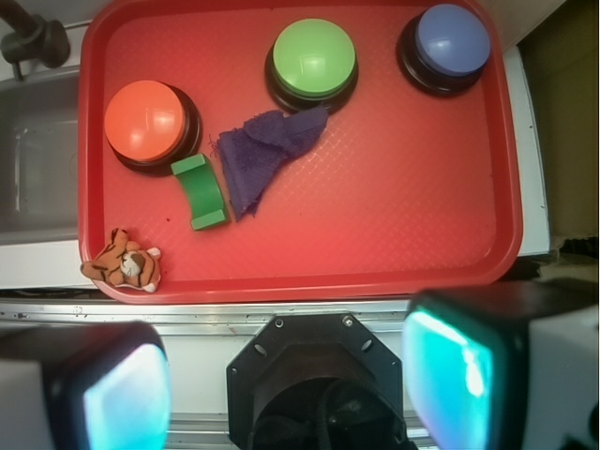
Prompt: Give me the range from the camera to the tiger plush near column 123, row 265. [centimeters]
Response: I'd say 25.8 centimeters.

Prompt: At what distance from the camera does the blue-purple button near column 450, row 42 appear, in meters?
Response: The blue-purple button near column 450, row 42 sits about 0.266 meters away.

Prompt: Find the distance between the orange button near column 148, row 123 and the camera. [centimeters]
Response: Its depth is about 25.1 centimeters.

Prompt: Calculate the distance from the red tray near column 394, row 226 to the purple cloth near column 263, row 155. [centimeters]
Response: Around 13.6 centimeters.

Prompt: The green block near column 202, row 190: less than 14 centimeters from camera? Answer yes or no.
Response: No.

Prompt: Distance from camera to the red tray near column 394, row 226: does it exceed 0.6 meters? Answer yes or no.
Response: No.

